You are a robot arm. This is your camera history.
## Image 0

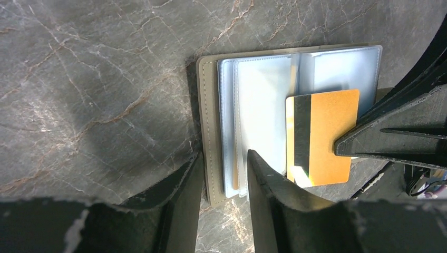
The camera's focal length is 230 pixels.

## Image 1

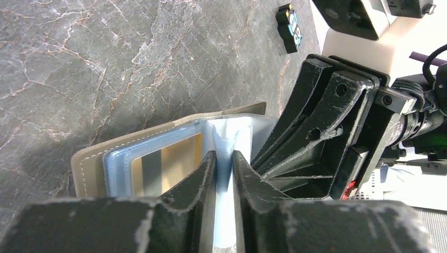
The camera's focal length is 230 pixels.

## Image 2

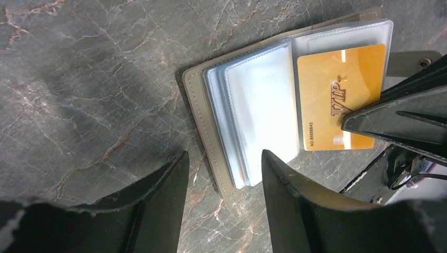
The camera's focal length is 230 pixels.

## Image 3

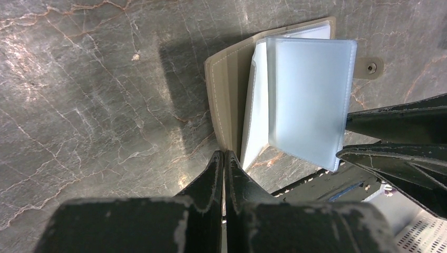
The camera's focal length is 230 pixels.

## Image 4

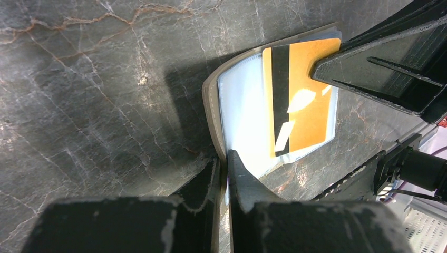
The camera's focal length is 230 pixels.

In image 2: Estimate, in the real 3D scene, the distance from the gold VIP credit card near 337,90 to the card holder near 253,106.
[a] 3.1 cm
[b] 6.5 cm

[b]

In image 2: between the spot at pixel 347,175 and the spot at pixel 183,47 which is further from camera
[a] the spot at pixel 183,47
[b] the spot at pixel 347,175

[b]

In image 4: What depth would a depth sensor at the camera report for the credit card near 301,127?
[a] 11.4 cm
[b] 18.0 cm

[b]

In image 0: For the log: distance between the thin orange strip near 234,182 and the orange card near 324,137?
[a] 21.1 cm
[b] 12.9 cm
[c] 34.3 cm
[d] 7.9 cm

[d]

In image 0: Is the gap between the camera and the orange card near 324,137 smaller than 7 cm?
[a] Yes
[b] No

[b]

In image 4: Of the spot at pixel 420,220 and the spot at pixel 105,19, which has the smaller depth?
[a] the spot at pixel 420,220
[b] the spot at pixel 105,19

[b]

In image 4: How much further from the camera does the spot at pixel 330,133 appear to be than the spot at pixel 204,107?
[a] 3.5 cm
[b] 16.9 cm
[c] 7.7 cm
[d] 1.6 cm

[c]

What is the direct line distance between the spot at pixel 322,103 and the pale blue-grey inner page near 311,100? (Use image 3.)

0.7 cm

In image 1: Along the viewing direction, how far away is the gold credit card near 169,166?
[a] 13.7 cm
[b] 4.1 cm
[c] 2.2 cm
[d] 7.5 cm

[a]

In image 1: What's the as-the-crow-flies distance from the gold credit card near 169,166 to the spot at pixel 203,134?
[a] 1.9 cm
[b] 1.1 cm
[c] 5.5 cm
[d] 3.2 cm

[d]

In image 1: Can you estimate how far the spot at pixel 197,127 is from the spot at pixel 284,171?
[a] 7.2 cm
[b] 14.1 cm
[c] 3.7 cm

[a]

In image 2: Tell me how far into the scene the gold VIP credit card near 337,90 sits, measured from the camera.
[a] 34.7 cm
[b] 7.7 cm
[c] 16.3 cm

[c]

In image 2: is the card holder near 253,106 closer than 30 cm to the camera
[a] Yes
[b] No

[a]

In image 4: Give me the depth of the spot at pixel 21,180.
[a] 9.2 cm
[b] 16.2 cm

[a]

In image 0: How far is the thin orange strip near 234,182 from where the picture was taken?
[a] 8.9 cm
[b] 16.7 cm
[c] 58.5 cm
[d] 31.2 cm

[b]

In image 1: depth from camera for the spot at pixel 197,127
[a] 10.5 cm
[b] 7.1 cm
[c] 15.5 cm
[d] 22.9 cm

[c]

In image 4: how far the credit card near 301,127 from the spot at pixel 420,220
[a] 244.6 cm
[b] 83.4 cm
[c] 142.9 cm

[b]

